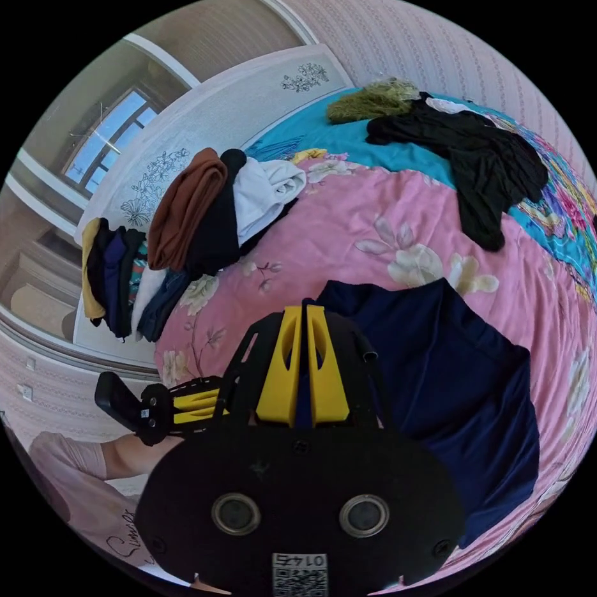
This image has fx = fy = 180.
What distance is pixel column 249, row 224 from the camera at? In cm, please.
28.4 centimeters.
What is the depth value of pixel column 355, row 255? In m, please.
0.241 meters.
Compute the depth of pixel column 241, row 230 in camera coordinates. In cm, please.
28.4 centimeters.
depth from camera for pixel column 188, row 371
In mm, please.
312 millimeters.
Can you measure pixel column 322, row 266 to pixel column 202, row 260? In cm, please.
19.8 centimeters.
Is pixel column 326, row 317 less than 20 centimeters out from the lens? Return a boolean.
True
